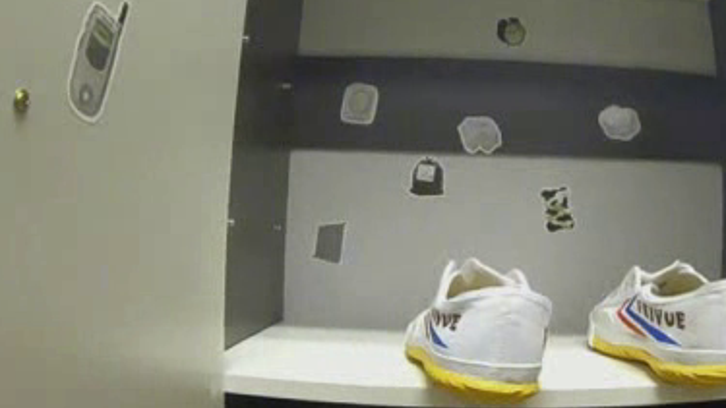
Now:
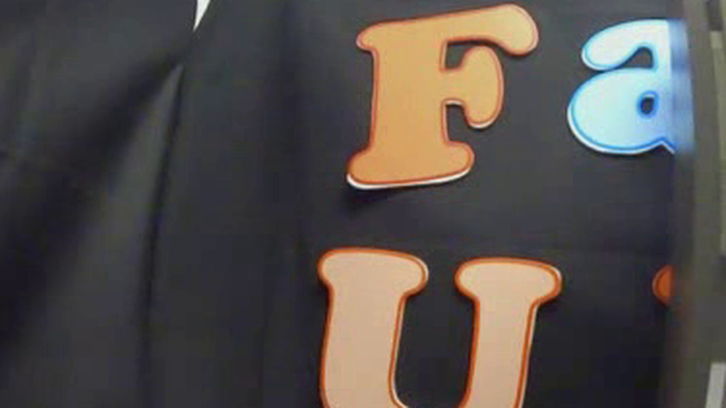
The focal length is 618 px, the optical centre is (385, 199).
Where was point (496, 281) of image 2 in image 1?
hidden
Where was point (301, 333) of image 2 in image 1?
out of view
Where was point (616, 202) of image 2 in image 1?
hidden
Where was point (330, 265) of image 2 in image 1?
hidden
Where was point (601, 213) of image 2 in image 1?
hidden
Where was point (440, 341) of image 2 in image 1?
hidden
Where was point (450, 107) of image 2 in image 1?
out of view
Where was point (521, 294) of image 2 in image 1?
hidden
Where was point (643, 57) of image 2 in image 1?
out of view
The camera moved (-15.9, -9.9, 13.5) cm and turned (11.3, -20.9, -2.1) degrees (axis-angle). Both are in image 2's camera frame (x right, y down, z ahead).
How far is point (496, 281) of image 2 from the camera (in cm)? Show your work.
Same point in image 1: hidden, so can't triangulate
Depth by eye ≈ 81.1 cm
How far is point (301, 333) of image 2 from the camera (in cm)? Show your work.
Same point in image 1: out of view, so can't triangulate
Depth by eye ≈ 89.3 cm
